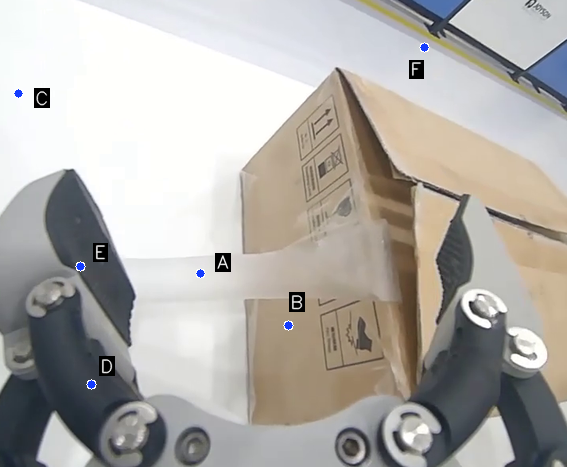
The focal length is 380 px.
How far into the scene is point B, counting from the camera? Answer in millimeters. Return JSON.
{"result_mm": 279}

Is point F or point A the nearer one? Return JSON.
{"result": "point A"}

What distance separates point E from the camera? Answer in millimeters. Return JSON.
{"result_mm": 93}

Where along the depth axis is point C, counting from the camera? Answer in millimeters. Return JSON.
{"result_mm": 299}

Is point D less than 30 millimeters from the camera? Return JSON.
{"result": false}

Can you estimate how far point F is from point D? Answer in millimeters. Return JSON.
{"result_mm": 3051}

